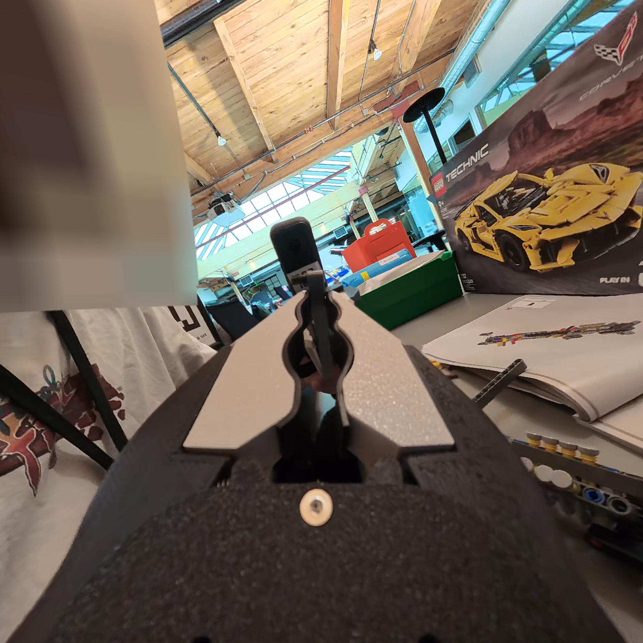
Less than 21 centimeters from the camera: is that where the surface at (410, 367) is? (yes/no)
yes

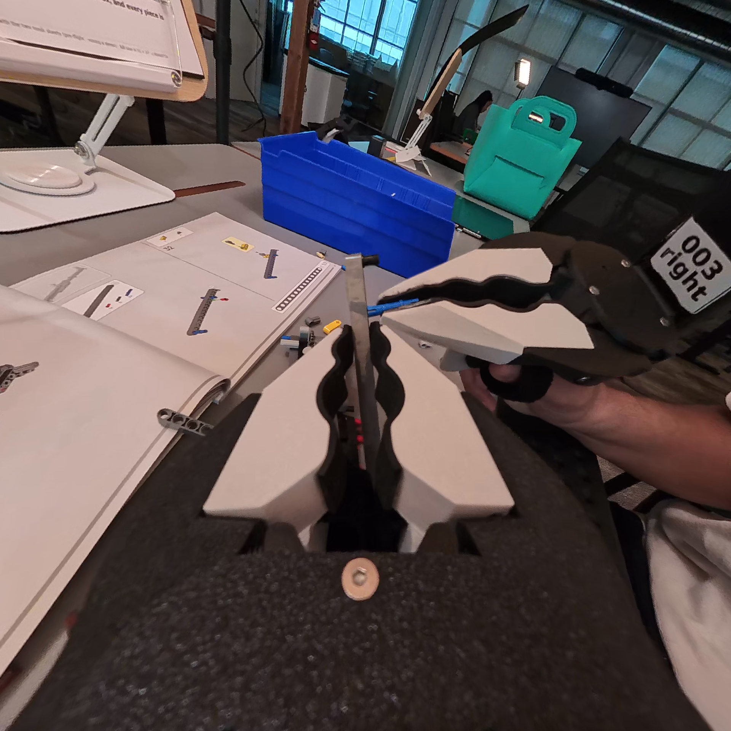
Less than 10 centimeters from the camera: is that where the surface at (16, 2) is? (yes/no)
no

